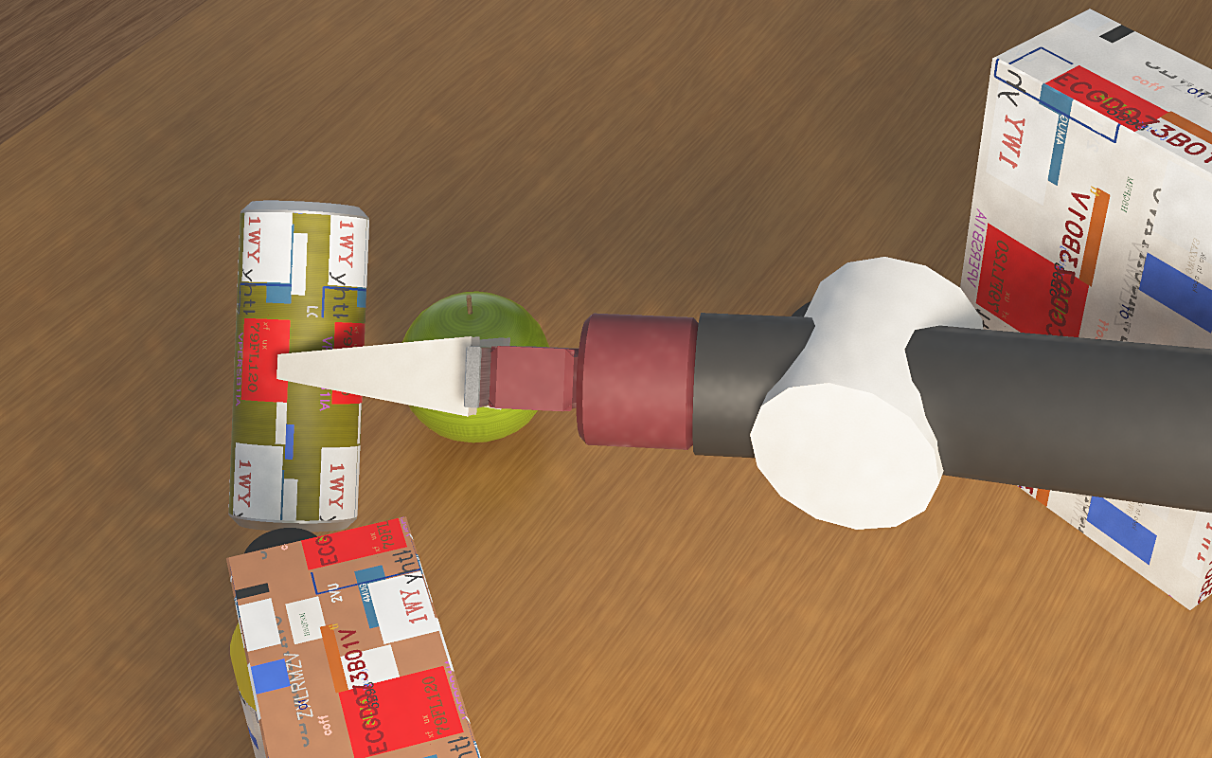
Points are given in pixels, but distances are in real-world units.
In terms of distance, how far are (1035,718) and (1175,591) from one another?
0.326 feet

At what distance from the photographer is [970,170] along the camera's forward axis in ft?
3.508

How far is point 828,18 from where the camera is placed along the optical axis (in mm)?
1202

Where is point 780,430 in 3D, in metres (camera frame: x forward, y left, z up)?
(0.699, -0.068, -0.020)

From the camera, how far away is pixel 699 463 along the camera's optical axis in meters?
0.889

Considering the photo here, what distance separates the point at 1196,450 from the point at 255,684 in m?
0.325

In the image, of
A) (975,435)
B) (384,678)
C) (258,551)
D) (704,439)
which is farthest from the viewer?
(704,439)

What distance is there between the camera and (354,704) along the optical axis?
1.703ft

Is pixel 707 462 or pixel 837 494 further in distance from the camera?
pixel 707 462

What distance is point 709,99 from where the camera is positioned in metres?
1.133

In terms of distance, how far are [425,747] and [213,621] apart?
33.8 cm

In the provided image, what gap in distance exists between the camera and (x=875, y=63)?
1.159m

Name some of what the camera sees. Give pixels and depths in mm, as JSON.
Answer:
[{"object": "can", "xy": [293, 315], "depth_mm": 722}]

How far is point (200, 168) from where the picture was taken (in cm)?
108.8

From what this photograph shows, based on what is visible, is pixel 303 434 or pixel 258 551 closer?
pixel 258 551

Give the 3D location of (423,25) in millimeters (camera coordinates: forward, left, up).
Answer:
(1207, 123, 238)

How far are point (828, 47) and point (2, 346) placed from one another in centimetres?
55.2

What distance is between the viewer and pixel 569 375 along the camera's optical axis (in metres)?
0.700
